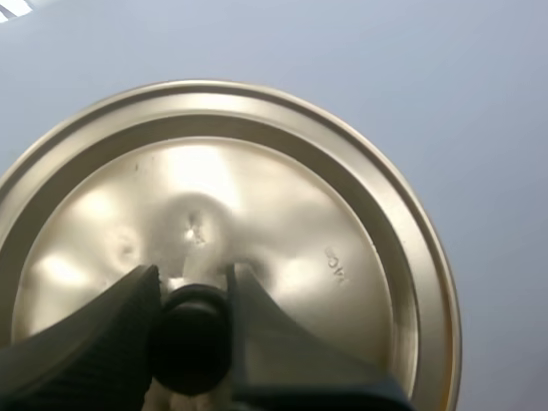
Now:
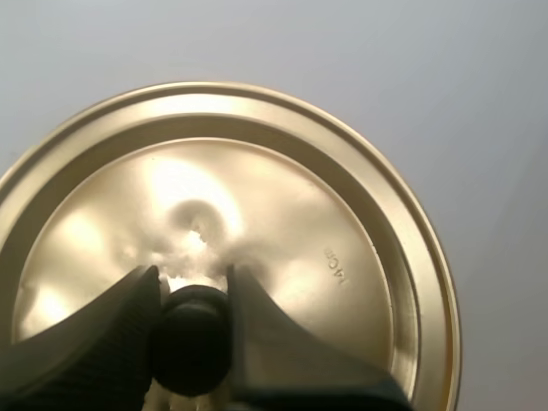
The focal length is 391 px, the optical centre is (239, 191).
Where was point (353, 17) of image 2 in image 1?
[428, 47]
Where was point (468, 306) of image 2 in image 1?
[527, 395]
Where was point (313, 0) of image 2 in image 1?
[386, 24]
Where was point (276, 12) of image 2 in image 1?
[345, 32]
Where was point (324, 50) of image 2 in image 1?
[392, 78]
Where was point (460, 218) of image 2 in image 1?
[526, 287]
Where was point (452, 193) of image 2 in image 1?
[520, 256]
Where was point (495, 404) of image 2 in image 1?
out of view
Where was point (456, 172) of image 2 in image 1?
[527, 233]
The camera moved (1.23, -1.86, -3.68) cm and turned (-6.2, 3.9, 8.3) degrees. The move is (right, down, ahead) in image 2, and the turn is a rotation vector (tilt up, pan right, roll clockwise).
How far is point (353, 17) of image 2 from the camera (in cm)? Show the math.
In image 1: (428, 47)
Lens distortion: small
Corrected for the turn = (428, 47) rotated by (6.2, -3.9, -8.3) degrees = (379, -23)
Parallax in y = -23 − 17 = -40 px
Pixels from centre = -23 − 191 = -214 px
Depth = (focal length × move down − pixels from centre × move ahead) ÷ parallax = (391 × (-1.86) − (-214) × (-3.68)) ÷ (-40) = (-727.26 − 787.52) ÷ (-40) = -1514.78 ÷ (-40) = 37.9 cm
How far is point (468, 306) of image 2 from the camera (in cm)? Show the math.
In image 1: (527, 395)
Lens distortion: small
Corrected for the turn = (527, 395) rotated by (6.2, -3.9, -8.3) degrees = (498, 299)
Parallax in x = 498 − 468 = 30 px
Pixels from centre = 498 − 239 = 259 px
Depth = (focal length × move right − pixels from centre × move ahead) ÷ parallax = (391 × 1.23 − 259 × (-3.68)) ÷ 30 = (480.93 − (-953.12)) ÷ 30 = 1434.05 ÷ 30 = 47.8 cm
